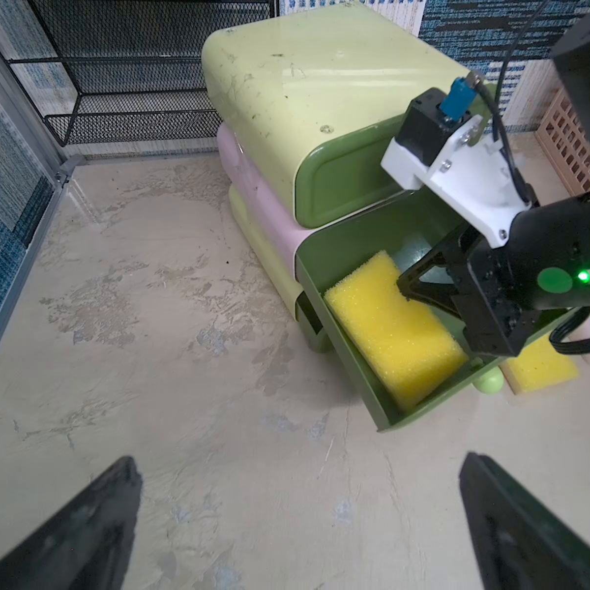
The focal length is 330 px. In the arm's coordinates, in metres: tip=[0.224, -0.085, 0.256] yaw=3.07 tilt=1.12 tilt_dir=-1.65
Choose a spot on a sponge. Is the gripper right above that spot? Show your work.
Sponge: at (397, 327)
Going straight down, the gripper lands at: (300, 529)
Error right in the image ≈ 0.083 m
Error up in the image ≈ 0.132 m
Image right, in the arm's axes = (cos(yaw), sin(yaw)) = (cos(3.07), sin(3.07)) = (-0.997, 0.072)
Image up, in the arm's axes = (-sin(yaw), cos(yaw)) = (-0.072, -0.997)
Move = error right × image right + error up × image up = 0.083 × (-0.997, 0.072) + 0.132 × (-0.072, -0.997) = (-0.092, -0.126) m
Target = tip + move = (0.224, -0.085) + (-0.092, -0.126) = (0.132, -0.211) m
Length of the move = √((-0.092)² + (-0.126)²) = 0.156 m
Lined up (within 0.02 m)? 0.156 ≥ 0.02, so no
